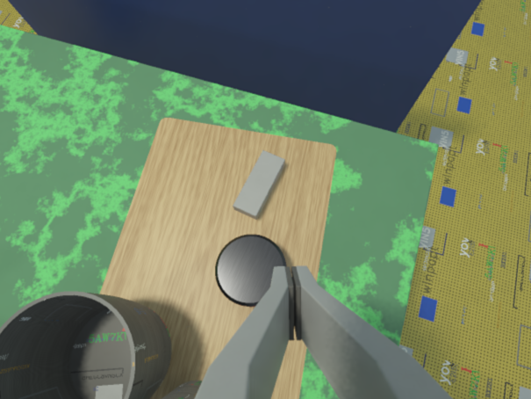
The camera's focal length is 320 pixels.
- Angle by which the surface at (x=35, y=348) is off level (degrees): 87
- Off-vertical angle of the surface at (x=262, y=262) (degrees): 90
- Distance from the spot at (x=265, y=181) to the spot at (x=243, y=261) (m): 0.113
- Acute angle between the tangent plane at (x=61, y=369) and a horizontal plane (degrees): 82
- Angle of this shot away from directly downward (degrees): 20
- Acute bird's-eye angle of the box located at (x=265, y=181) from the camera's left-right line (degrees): 64
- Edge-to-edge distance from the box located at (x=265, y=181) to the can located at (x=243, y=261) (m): 0.026
